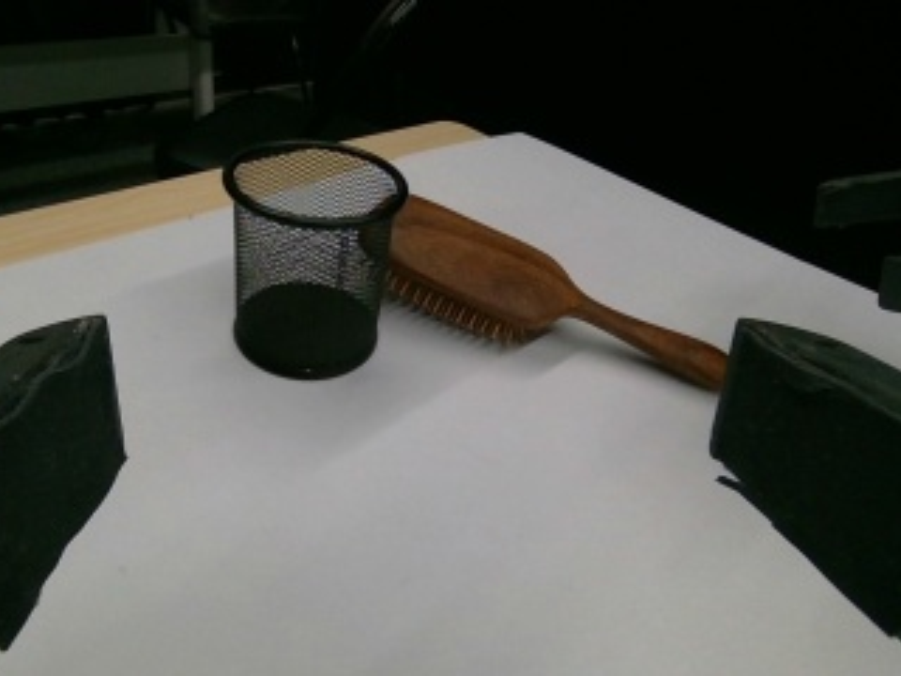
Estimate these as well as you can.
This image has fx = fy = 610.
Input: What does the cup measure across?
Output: About 7.5 centimeters across.
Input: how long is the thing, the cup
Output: Around 12.7 centimeters, longest side.
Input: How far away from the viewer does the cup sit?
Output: Roughly 34.2 centimeters from the viewpoint.
